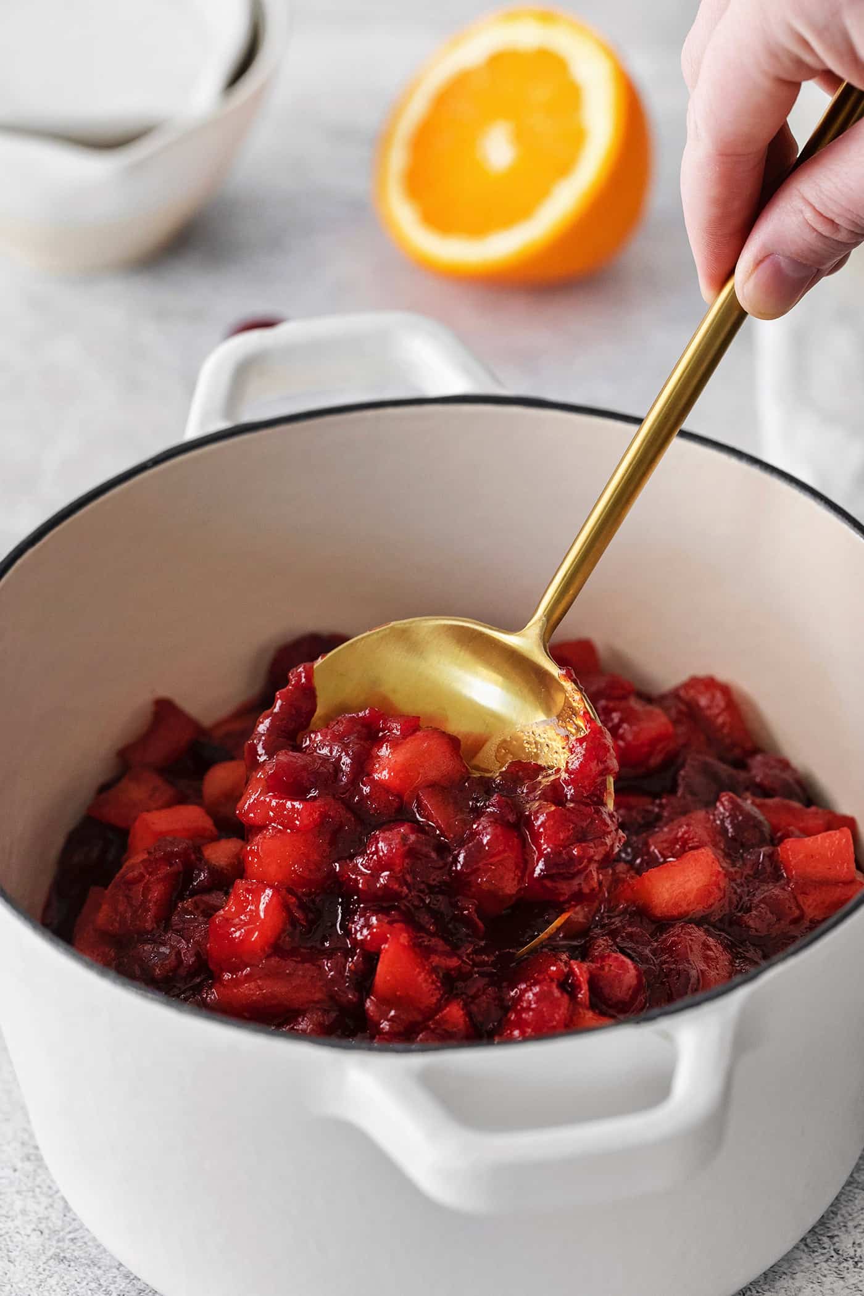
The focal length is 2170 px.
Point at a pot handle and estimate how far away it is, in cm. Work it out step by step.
Location: (552, 1147)
Endpoints: (334, 1112), (727, 1108)
Apparent span = √((727 - 334)² + (1112 - 1108)²) = 393 px
Physical span ≈ 10.0 cm
Distance from the camera = focal length × physical span / apparent span = 2170 × 10.0 / 393 = 55.2 cm
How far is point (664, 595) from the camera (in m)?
0.791
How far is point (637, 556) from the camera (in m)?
0.787
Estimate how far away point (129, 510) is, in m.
0.740
